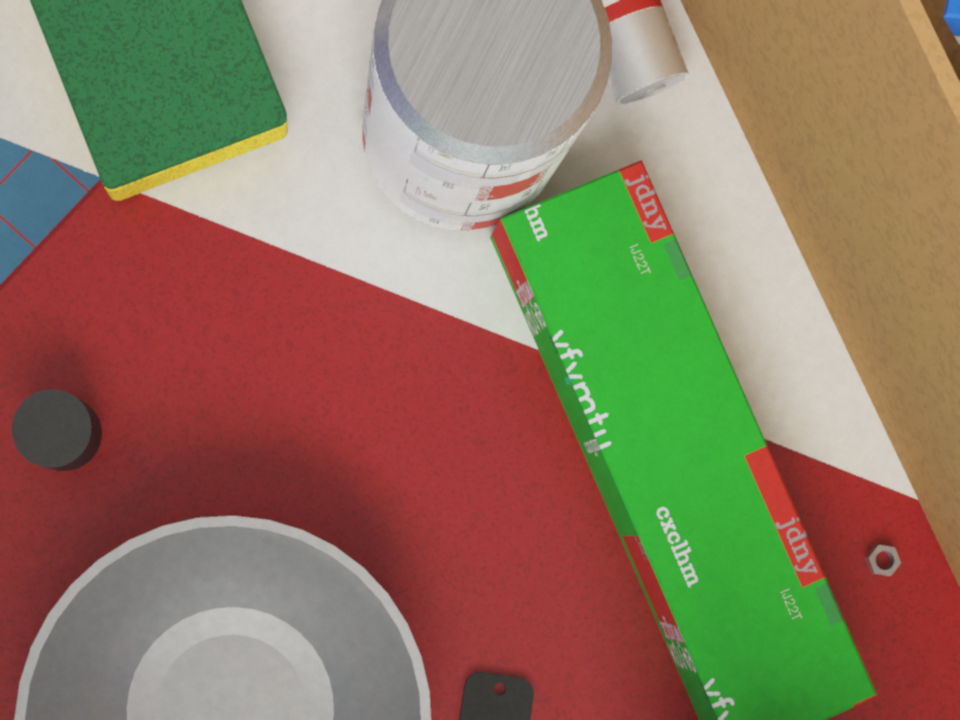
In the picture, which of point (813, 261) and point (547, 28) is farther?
point (813, 261)

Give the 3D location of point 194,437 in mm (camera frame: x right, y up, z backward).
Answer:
(-94, -25, -626)

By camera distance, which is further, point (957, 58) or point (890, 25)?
point (957, 58)

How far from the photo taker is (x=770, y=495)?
599 mm

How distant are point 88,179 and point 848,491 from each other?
2.516ft

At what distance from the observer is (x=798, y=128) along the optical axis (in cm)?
59.5

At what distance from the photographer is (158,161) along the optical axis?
60.4 centimetres

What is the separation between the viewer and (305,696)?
617 millimetres

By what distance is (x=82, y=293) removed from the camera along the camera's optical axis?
0.627 m

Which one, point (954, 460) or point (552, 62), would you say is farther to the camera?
point (954, 460)

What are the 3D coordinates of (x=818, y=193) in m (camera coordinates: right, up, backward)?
(0.107, 0.053, -0.603)

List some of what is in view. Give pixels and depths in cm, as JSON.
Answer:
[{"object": "nut", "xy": [892, 557], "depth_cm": 63.9}, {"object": "battery", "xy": [642, 50], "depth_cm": 62.2}]

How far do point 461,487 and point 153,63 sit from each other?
0.170 m

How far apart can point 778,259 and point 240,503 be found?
198 mm

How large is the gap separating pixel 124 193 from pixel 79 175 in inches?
27.01

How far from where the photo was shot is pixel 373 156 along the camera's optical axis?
1.989 ft

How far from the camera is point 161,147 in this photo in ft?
1.982

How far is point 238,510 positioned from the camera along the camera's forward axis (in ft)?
2.049
